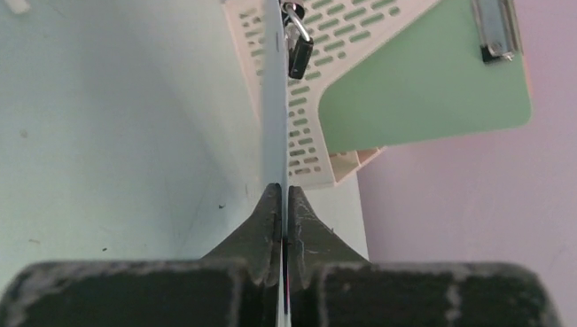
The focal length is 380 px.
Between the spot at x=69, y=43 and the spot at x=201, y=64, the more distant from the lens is the spot at x=201, y=64.
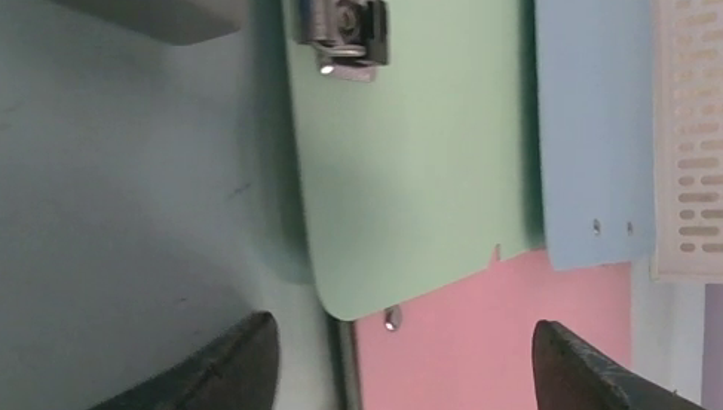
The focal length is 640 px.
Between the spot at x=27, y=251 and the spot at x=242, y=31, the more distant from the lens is the spot at x=242, y=31.
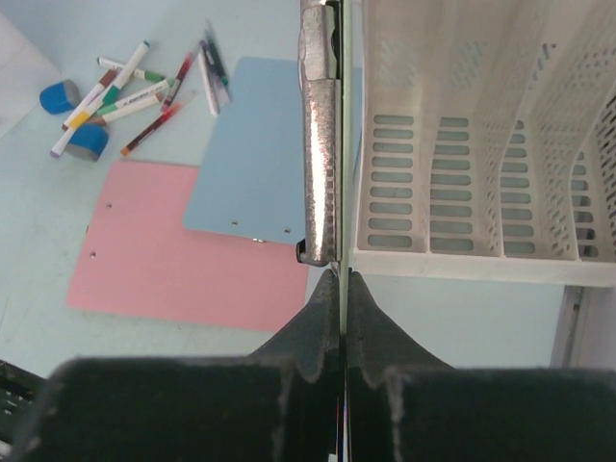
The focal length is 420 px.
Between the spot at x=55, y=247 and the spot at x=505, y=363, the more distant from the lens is the spot at x=55, y=247.
